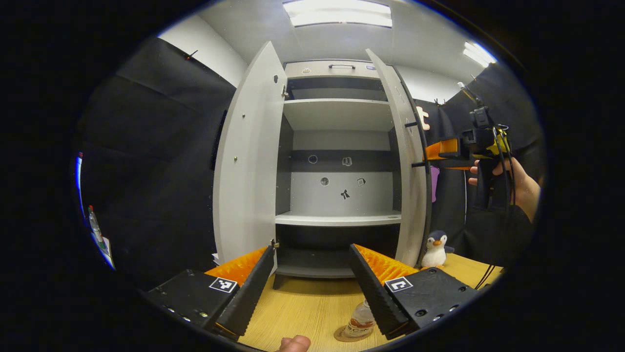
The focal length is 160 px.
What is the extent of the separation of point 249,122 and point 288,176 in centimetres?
40.3

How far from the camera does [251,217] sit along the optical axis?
0.909 ft

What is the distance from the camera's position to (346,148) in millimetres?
703

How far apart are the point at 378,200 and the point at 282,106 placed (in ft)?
1.939

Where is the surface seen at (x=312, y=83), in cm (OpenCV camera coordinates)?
(-1.5, -45.0, 54.3)

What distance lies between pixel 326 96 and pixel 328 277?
2.661 feet

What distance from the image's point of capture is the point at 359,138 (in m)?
0.704

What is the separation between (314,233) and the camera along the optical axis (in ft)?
2.189

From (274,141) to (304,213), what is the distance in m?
0.403

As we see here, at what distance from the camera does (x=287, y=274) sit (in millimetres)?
404

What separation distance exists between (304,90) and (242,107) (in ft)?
1.582

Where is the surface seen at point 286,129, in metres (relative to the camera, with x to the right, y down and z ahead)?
(-0.116, -0.223, 0.590)

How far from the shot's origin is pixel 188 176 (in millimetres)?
666

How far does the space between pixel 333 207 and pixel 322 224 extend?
10.83 inches

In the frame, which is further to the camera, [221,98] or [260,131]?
[221,98]

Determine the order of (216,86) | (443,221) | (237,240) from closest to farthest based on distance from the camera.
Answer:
(237,240) → (443,221) → (216,86)

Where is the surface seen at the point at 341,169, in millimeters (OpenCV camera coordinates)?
(114, -46, 696)

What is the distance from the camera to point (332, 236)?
0.662 meters

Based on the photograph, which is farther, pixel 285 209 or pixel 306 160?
pixel 306 160

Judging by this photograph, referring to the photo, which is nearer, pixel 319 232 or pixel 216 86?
pixel 319 232

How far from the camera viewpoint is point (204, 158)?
0.789 meters

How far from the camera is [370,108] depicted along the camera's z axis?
19.87 inches

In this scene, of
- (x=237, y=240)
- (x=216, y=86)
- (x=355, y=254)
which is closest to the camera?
(x=355, y=254)
